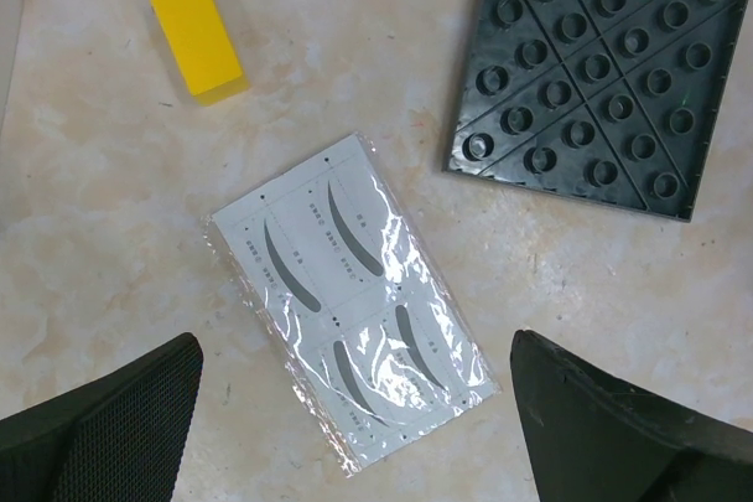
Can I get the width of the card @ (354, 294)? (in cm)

8.5 cm

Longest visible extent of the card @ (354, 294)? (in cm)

15.3 cm

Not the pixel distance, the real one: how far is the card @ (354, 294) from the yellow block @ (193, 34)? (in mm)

139 mm

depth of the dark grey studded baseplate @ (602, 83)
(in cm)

26.3 cm

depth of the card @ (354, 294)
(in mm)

270 mm

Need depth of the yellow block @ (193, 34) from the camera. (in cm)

22.9 cm

